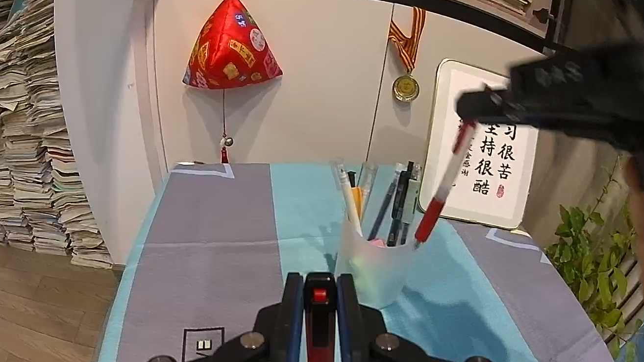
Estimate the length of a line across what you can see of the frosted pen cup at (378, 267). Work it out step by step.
Actual size ≈ 6.9 cm
Edges: (337, 256), (407, 276)
Size in the image = √((407 - 337)² + (276 - 256)²) = 73 px
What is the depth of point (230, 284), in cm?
29.5
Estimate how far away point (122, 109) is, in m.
0.527
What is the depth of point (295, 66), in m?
0.600
